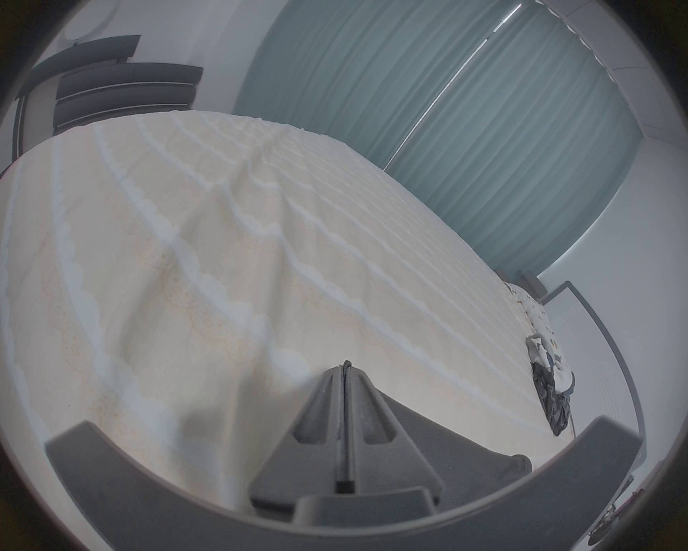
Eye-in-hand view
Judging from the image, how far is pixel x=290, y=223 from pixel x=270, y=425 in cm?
~17.8 cm.
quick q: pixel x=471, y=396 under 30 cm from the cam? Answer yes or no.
Yes.
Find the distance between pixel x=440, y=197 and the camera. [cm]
~128.5 cm.
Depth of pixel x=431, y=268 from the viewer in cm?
~35.4 cm.
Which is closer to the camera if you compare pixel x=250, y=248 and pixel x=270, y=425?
Pixel x=270, y=425.
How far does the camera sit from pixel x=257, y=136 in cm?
~32.4 cm.
